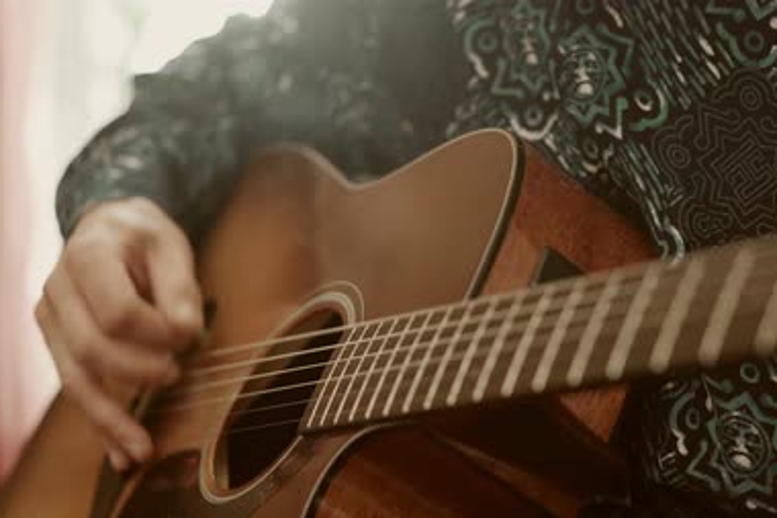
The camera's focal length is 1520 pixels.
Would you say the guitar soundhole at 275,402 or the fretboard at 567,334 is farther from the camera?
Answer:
guitar soundhole
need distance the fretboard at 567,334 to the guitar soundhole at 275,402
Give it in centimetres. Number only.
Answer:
24.8
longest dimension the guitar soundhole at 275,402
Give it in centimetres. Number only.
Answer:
11.1
